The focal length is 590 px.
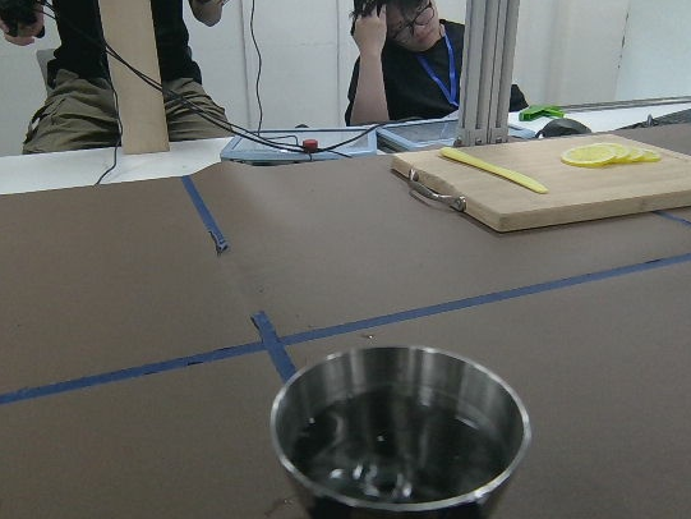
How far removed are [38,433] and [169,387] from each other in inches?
2.54

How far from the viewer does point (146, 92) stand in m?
1.21

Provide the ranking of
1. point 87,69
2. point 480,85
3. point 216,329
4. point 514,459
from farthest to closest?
point 87,69 > point 480,85 > point 216,329 > point 514,459

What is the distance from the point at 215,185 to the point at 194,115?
38.38 inches

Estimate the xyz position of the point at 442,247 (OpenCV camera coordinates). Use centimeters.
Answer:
(8.1, -1.0, 49.4)

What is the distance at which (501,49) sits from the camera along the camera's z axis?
0.76m

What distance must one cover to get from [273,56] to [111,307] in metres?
2.35

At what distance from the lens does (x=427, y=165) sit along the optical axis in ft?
2.18

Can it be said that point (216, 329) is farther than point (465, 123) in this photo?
No

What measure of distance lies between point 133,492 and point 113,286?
0.706ft

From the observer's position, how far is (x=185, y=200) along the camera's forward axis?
0.62m

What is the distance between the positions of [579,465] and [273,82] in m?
2.54

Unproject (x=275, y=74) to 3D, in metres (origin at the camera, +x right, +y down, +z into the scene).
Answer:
(-0.306, -0.805, 2.603)

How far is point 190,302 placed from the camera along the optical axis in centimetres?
40.9

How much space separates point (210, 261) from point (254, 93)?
7.430ft

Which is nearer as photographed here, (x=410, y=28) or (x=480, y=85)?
(x=480, y=85)

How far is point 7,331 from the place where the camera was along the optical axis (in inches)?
14.77

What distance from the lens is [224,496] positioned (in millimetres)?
248

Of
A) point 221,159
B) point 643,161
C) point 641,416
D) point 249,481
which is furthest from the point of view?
point 221,159

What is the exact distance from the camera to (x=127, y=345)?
0.36m

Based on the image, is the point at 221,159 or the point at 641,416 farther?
the point at 221,159

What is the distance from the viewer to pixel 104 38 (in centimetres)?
115.3

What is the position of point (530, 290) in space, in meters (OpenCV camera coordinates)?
(0.131, 0.022, 0.419)
